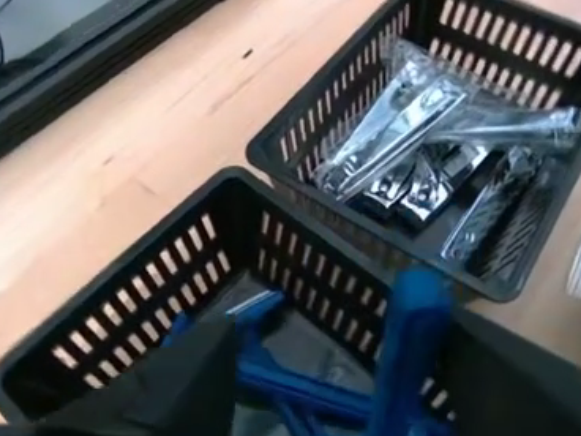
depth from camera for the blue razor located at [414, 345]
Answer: ~0.097 meters
